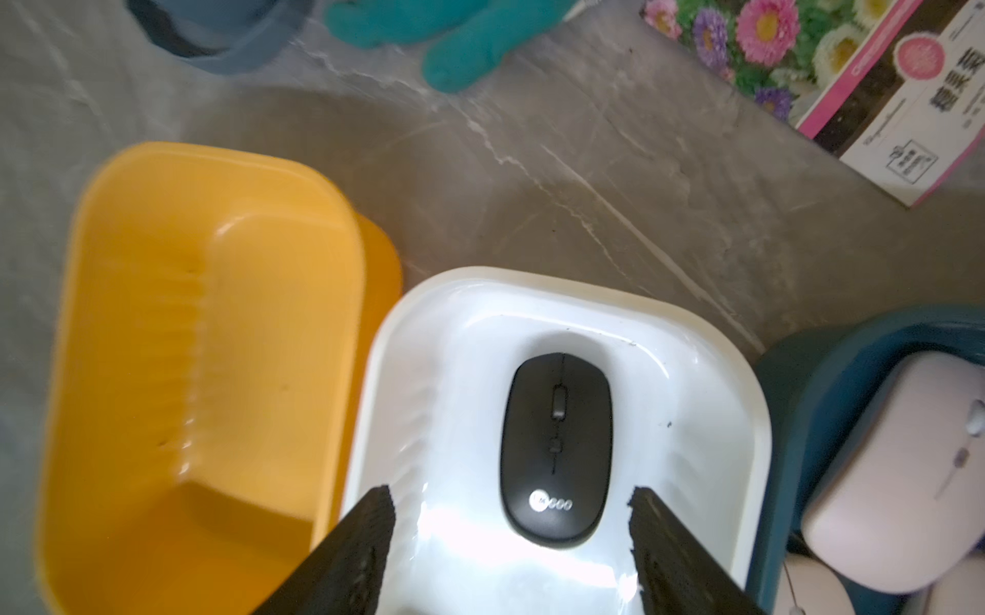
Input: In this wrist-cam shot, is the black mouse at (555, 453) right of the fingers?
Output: yes
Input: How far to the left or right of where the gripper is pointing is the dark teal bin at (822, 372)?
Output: right by 112 millimetres
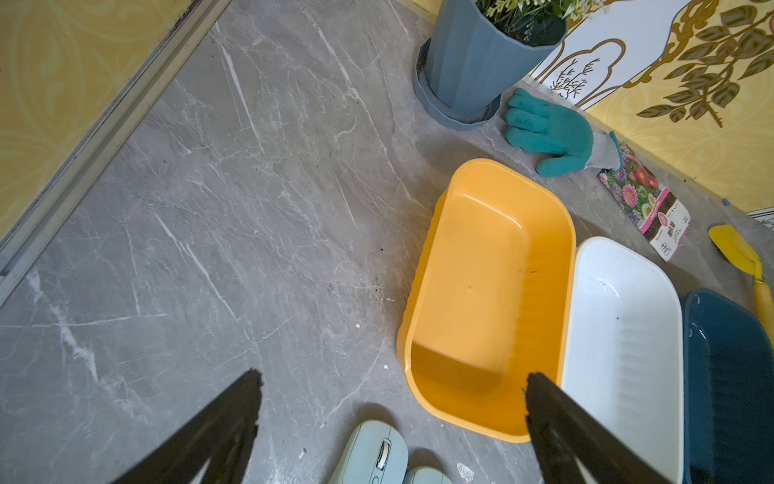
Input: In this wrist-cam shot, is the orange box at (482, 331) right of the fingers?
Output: yes
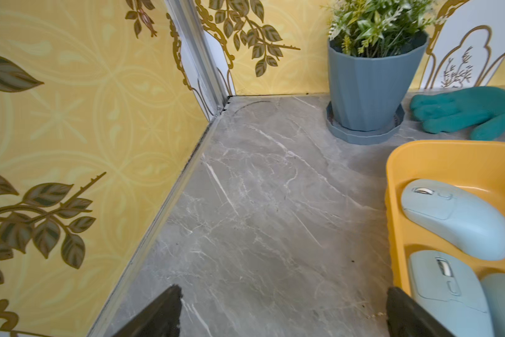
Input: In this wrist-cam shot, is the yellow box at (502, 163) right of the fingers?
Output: yes
